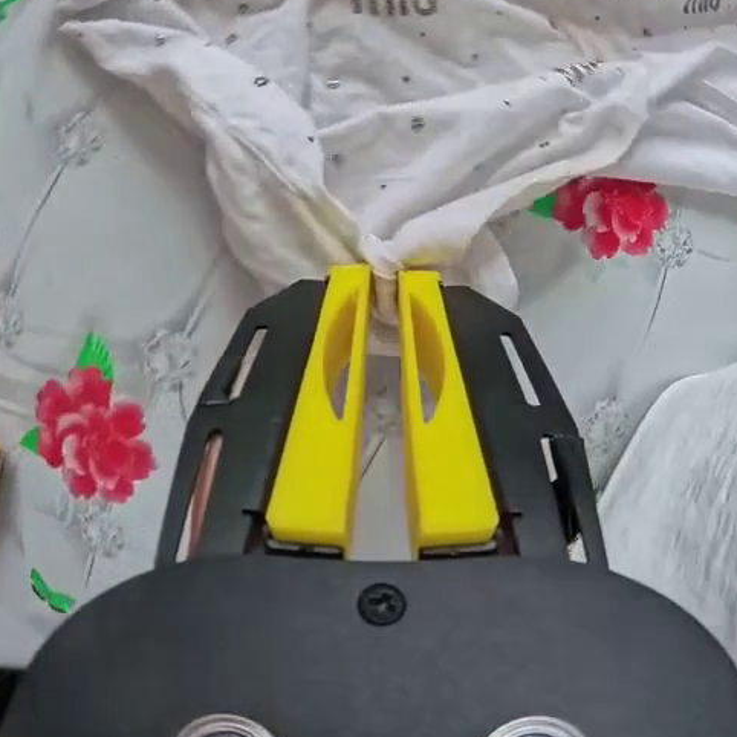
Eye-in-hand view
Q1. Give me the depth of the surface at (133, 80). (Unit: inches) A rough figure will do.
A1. The depth is 6in.

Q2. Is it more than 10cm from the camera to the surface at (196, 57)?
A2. yep

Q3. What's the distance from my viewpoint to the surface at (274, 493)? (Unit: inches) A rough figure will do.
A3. It's about 3in away.

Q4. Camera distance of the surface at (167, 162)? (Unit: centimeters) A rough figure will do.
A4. 18cm or so.

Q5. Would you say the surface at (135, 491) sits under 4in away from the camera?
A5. nope

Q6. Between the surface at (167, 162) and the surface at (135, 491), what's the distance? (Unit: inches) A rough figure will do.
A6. Estimated: 7in.

